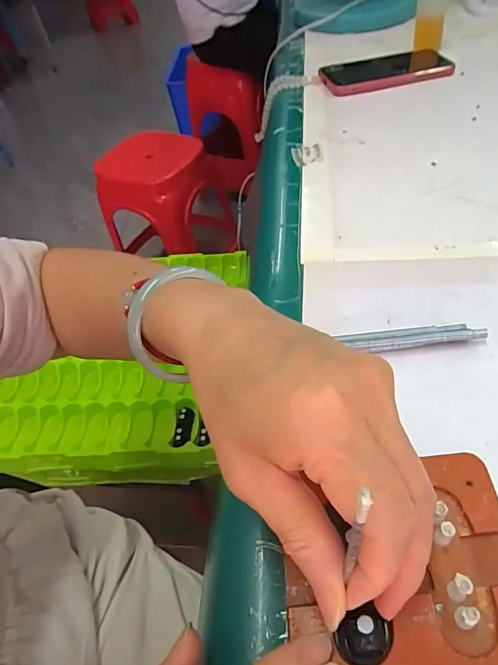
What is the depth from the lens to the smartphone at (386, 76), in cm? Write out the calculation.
Edges: (323, 85), (452, 61)
Actual size across the line of sight ≈ 16.8 cm
Size in pixels = √((452 − 323)² + (85 − 61)²) = 131 px
Focal length ≈ 420 px
Depth = focal length × actual size / size in pixels = 420 × 16.8 / 131 = 53.9 cm
